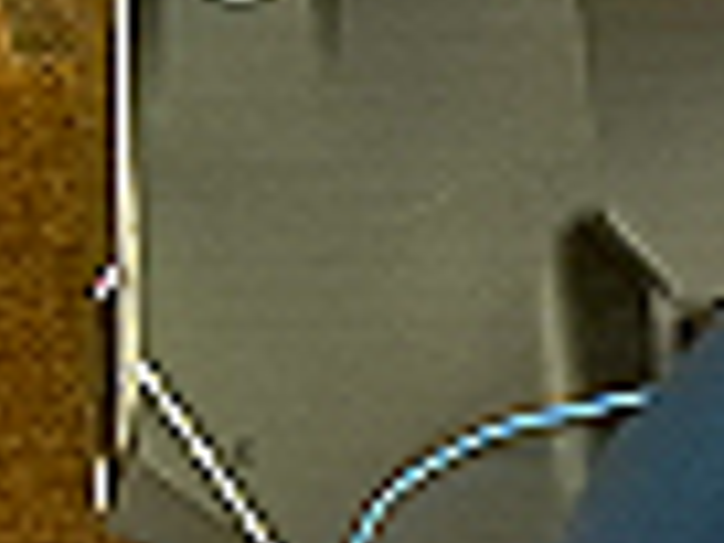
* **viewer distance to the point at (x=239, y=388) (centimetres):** 41.8
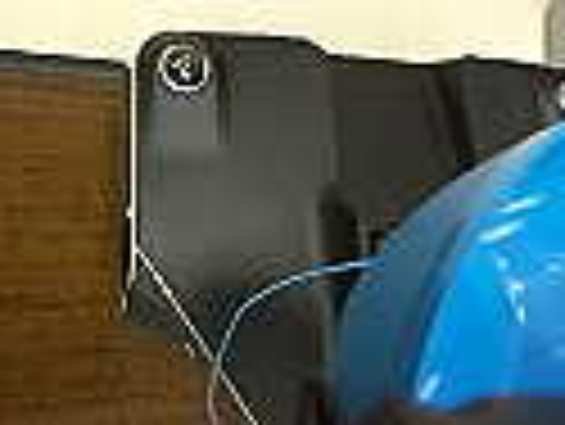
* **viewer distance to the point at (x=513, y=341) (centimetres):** 17.6
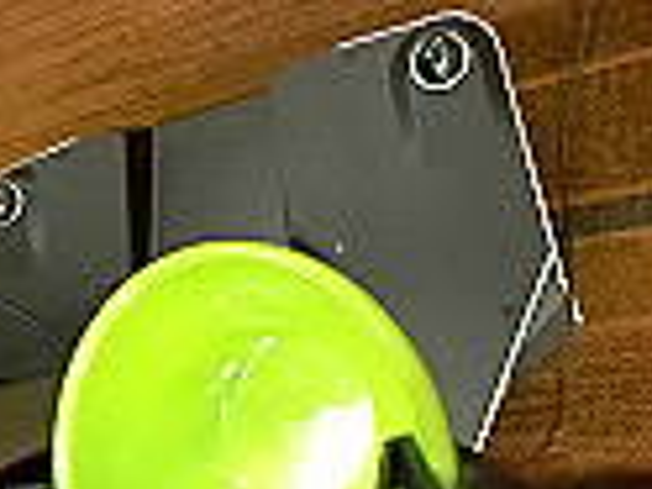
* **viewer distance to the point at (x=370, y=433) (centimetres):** 15.1
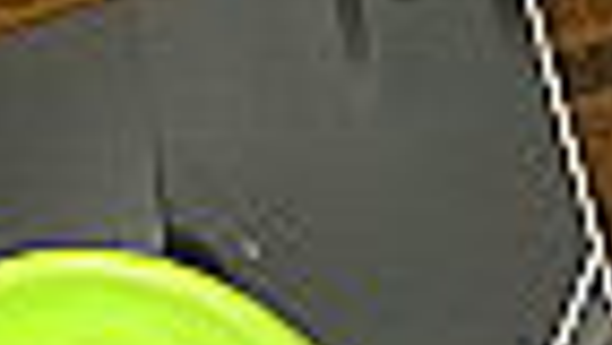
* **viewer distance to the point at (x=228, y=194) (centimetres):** 45.8
